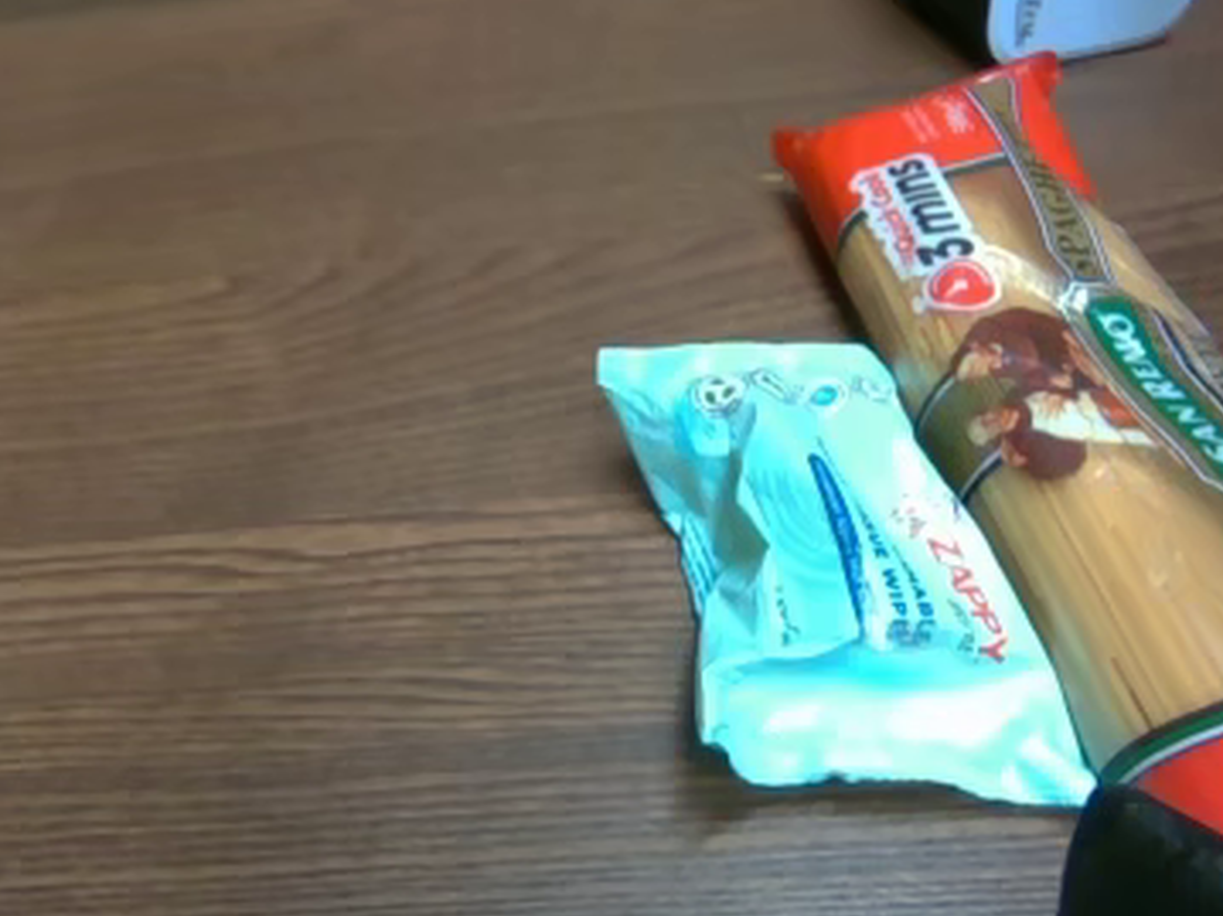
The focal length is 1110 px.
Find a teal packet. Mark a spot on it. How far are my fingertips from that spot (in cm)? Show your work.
Where the fingertips would meet: at (450, 848), depth ~ 9.5 cm
Teal packet: at (877, 675), depth ~ 23.5 cm
Ahead = object depth - fingertip depth = 23.5 - 9.5 = 14.0 cm
Right of the fingertips ~ 8.9 cm
Down from the fingertips ~ 1.3 cm
Distance = sqrt(ahead**2 + right**2 + down**2) = sqrt(14.0**2 + 8.9**2 + 1.3**2) = 16.6 cm
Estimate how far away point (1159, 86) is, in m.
0.428
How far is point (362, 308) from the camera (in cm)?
37.9
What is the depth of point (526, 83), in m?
0.481
